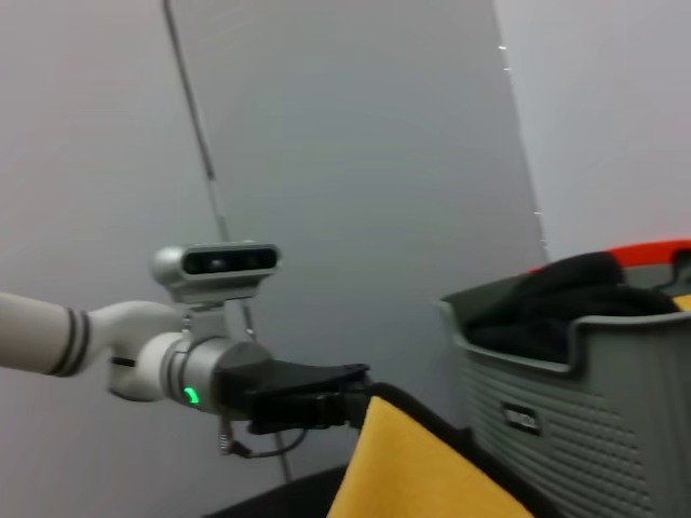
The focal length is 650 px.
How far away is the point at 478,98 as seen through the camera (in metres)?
0.833

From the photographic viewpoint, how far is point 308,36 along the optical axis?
77.9 centimetres

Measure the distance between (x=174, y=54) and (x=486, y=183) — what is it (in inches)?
16.00

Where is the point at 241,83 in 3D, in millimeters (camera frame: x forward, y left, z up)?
(764, 130, 207)

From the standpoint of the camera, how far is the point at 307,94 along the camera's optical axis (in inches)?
30.73

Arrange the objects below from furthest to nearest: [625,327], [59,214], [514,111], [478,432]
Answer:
[514,111] → [59,214] → [478,432] → [625,327]

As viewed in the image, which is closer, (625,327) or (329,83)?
(625,327)

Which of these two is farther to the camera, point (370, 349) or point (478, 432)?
point (370, 349)

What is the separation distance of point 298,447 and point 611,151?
1.617 ft

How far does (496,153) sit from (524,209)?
8.1cm

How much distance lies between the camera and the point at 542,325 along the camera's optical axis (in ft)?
1.555

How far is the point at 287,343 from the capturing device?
0.780m

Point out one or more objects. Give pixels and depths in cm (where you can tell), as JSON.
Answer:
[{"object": "towel", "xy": [416, 475]}, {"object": "storage box", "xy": [583, 400], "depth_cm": 43.6}]

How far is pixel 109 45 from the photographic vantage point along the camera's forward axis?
0.737 m

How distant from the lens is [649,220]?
0.693m

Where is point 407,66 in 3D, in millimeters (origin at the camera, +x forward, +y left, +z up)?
(809, -67, 240)

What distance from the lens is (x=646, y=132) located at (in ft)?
2.210

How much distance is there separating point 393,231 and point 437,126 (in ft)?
0.471
